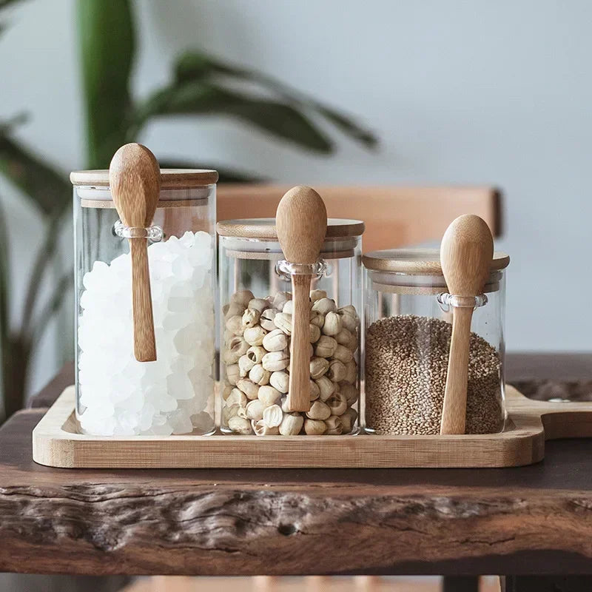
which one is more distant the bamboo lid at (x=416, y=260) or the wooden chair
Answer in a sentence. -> Depth comparison of the bamboo lid at (x=416, y=260) and the wooden chair: the farther is the wooden chair.
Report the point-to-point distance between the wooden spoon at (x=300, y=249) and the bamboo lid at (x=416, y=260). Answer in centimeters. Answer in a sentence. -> From the wooden spoon at (x=300, y=249) to the bamboo lid at (x=416, y=260) it is 5.8 cm.
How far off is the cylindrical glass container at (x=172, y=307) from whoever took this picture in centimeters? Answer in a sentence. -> Seen from the camera, the cylindrical glass container at (x=172, y=307) lies at a depth of 66.4 cm.
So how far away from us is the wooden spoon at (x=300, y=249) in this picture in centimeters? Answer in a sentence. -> Along the camera's viewing axis, the wooden spoon at (x=300, y=249) is 63.8 cm out.
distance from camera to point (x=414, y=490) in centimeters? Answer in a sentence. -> From where the picture was taken, point (x=414, y=490) is about 61.2 cm away.
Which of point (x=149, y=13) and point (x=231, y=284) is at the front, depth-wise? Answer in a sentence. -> Measured from the camera, the closer of point (x=149, y=13) and point (x=231, y=284) is point (x=231, y=284).
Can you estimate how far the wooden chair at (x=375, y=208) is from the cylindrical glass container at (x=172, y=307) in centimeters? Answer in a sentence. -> Going straight from the cylindrical glass container at (x=172, y=307) to the wooden chair at (x=375, y=208) covers 53.0 cm.
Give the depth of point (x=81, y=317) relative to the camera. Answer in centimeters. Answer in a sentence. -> Point (x=81, y=317) has a depth from the camera of 67.4 cm.
